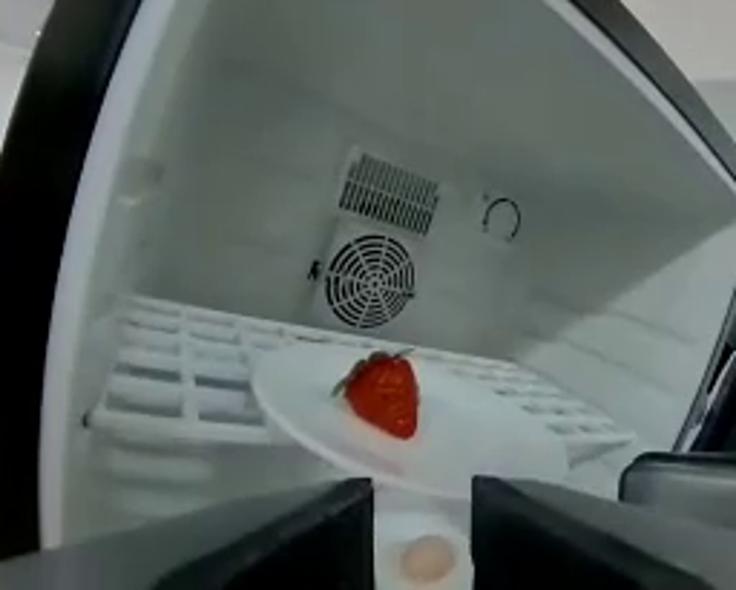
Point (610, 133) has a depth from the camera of 21.7cm.
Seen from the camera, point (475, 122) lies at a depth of 27.6cm.
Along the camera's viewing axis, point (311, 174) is 32.3cm out.
